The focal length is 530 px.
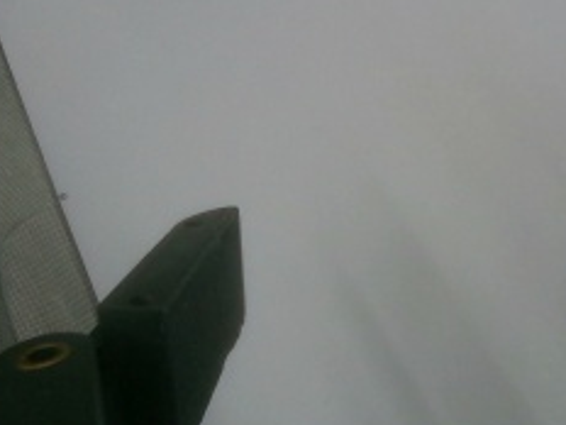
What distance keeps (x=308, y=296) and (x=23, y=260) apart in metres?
0.151

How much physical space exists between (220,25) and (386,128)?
9.2 centimetres

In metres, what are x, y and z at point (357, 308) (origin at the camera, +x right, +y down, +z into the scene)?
(0.026, 0.034, 0.184)

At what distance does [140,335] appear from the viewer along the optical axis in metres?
0.071

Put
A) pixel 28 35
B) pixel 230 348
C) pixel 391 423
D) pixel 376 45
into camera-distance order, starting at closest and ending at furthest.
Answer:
pixel 230 348 → pixel 391 423 → pixel 376 45 → pixel 28 35

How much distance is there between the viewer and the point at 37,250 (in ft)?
0.873

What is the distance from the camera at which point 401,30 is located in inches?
9.04

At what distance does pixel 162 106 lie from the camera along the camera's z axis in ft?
0.758

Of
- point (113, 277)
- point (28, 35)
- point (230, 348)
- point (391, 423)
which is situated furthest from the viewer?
point (28, 35)

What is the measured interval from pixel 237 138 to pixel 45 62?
97 millimetres

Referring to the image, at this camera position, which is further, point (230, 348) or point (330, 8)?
point (330, 8)

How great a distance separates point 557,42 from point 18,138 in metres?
0.269

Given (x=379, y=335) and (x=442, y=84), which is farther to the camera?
(x=442, y=84)

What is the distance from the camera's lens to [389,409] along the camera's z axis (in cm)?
17.0

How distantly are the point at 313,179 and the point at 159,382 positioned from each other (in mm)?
142

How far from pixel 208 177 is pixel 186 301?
140 millimetres

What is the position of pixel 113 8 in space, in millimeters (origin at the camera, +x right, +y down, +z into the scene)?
(-77, -94, 257)

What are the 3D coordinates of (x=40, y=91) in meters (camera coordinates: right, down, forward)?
(-0.102, -0.052, 0.242)

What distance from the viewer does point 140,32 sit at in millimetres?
249

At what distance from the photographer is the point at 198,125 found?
224mm

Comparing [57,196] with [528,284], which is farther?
[57,196]

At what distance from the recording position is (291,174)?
0.209 metres

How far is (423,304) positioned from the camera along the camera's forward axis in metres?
0.181
